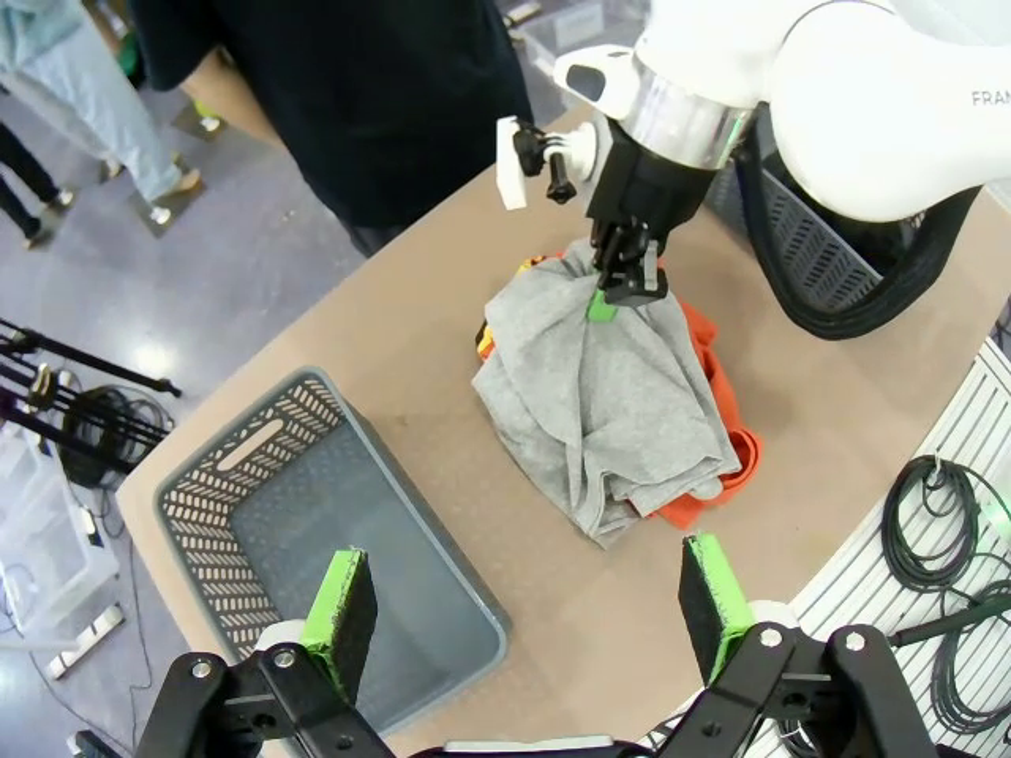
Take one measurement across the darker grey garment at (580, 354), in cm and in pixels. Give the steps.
Physical span: about 23.5 cm
Edge pixels: (537, 267), (657, 507)
Span in pixels = sqrt((657 - 537)^2 + (507 - 267)^2) = 268 px
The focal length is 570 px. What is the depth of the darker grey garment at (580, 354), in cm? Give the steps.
Distance = focal length * physical span / span in pixels = 570 * 23.5 / 268 = 50.0 cm
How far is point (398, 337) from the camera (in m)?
0.629
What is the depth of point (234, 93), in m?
0.593
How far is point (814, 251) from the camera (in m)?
0.503
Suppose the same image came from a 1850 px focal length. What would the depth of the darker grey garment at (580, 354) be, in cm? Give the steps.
Distance = focal length * physical span / span in pixels = 1850 * 23.5 / 268 = 162.2 cm
